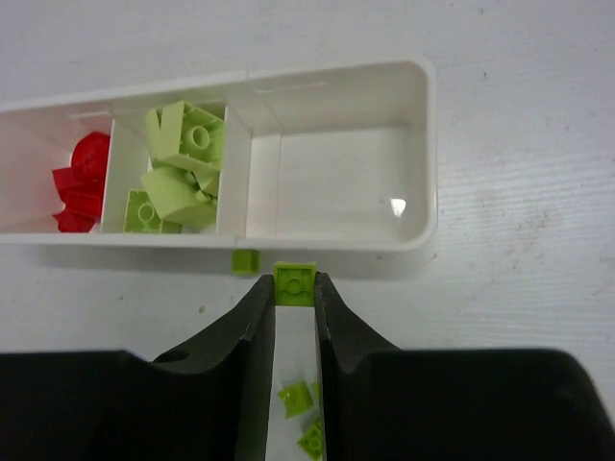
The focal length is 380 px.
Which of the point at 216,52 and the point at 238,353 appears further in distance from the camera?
the point at 216,52

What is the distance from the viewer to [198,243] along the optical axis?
0.673 feet

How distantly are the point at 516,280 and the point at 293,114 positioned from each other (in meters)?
0.167

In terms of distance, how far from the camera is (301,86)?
215mm

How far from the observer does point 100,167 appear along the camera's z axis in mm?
278

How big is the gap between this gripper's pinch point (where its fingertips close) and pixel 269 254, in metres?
0.110

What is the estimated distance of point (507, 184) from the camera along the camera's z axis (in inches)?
8.74

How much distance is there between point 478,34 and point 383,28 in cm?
6.0

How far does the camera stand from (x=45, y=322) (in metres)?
0.304

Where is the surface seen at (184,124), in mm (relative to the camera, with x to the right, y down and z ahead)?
(-70, -62, 214)

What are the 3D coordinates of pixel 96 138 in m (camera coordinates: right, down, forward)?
(-0.160, -0.071, 0.283)

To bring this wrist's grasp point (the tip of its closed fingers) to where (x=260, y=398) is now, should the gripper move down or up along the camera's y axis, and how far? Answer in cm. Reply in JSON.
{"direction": "down", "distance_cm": 2.0}

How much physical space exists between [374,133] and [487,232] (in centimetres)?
9.3

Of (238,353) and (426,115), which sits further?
(426,115)

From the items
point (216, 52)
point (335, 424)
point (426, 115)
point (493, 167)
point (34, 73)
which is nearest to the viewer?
point (335, 424)

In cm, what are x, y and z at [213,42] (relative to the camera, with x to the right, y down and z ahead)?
(-7.4, -14.8, 29.3)

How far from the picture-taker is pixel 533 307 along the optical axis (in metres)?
0.210

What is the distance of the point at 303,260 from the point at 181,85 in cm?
13.0

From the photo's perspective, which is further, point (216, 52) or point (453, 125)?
point (216, 52)

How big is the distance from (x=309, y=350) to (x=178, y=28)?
0.270 meters

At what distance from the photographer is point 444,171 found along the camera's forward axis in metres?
0.233

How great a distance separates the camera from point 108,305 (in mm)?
289

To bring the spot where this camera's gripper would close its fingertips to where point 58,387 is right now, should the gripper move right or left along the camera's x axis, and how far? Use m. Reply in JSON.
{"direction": "left", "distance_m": 0.016}

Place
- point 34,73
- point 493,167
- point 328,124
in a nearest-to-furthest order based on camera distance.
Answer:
1. point 493,167
2. point 328,124
3. point 34,73

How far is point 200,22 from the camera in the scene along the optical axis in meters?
0.299

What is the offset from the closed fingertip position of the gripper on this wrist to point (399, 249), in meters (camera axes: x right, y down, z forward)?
(0.047, -0.012, 0.029)

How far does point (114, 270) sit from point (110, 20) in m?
0.217
